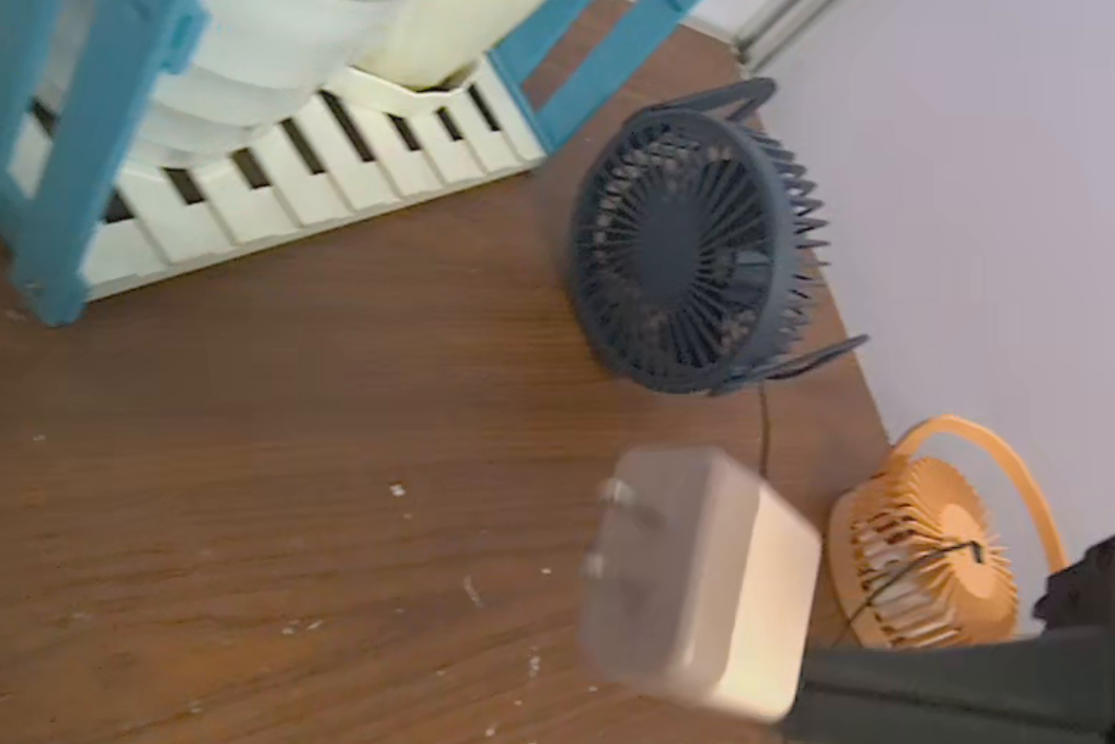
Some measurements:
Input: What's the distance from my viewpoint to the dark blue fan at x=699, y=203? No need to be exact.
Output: About 19 inches
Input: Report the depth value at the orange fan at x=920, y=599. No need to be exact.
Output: About 23 inches
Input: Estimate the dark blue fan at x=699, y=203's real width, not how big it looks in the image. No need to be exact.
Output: About 6 inches
